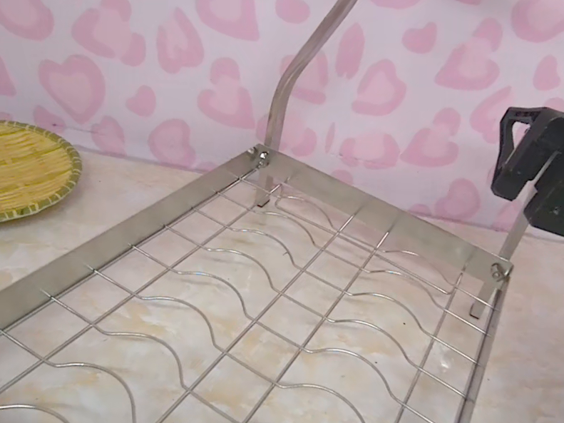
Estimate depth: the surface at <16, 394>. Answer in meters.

Looks like 0.320 meters.

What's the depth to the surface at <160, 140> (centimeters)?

Estimated at 61.4 centimeters.

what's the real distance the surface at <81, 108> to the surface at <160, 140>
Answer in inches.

About 3.7 inches.

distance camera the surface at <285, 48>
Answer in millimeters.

Somewhere near 557 millimeters.

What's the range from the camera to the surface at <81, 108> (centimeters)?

60.1 centimeters or so.

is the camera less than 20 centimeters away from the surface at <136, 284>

no

